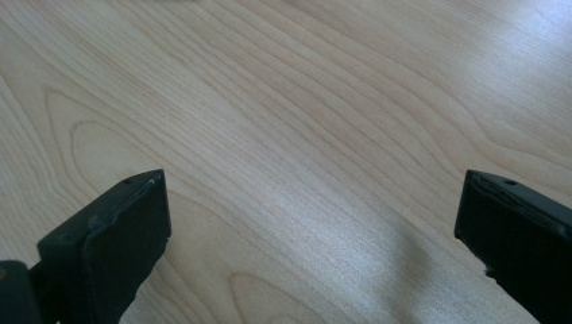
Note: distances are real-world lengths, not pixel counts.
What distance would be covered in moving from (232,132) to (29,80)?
108 millimetres

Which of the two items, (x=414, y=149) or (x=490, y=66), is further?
(x=490, y=66)

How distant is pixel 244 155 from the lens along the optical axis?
0.127 metres

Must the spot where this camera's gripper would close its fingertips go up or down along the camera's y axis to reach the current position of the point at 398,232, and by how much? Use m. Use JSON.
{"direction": "down", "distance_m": 0.019}

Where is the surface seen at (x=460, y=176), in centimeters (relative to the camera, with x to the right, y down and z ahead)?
(7.6, 0.6, 12.5)

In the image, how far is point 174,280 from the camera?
10.4 centimetres

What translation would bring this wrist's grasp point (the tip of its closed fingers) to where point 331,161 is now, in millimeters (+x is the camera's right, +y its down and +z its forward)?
(11, -9, 15)

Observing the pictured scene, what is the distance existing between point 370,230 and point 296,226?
0.095 feet

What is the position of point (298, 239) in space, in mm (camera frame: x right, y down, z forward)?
(5, 29, 111)

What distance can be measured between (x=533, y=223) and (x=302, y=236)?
69 millimetres

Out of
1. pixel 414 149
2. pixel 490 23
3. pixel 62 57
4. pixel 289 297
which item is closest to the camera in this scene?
pixel 289 297

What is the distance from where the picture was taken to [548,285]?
6.2 centimetres

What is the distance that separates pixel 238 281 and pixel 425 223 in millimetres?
75

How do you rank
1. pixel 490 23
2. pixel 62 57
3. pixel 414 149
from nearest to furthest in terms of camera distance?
1. pixel 414 149
2. pixel 62 57
3. pixel 490 23

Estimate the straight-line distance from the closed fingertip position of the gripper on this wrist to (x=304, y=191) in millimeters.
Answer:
9

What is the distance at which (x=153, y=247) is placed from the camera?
0.252 feet

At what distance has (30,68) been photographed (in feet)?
0.486

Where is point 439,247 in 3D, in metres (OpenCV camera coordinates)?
(0.059, 0.032, 0.111)

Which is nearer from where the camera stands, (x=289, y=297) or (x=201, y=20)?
(x=289, y=297)

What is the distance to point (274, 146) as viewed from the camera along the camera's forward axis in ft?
0.426

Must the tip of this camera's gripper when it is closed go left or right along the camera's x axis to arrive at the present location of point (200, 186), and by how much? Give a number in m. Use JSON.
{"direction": "left", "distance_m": 0.044}

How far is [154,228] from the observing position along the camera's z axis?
7.8 centimetres

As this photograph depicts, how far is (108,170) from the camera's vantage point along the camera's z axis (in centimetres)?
12.3

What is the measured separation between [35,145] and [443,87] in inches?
7.62

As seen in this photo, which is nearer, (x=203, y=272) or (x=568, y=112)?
(x=203, y=272)

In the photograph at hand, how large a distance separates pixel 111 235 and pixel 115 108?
0.316 feet

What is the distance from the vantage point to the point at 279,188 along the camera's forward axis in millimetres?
121
